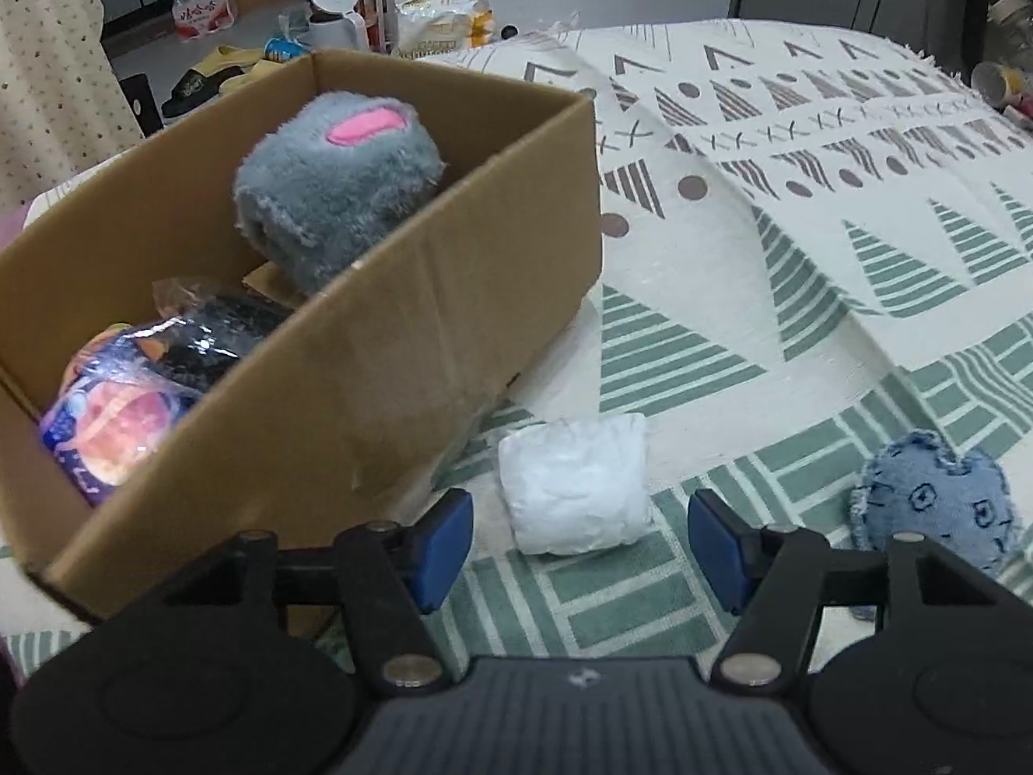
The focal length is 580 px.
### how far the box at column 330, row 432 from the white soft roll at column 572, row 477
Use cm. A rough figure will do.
The distance is about 7 cm.

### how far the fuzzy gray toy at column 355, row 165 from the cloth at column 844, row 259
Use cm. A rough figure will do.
The distance is about 23 cm.

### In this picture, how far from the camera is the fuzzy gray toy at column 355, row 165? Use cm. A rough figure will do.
Roughly 17 cm from the viewpoint.

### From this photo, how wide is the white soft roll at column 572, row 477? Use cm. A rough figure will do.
My estimate is 4 cm.

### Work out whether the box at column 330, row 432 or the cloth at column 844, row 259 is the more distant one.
The cloth is deeper.

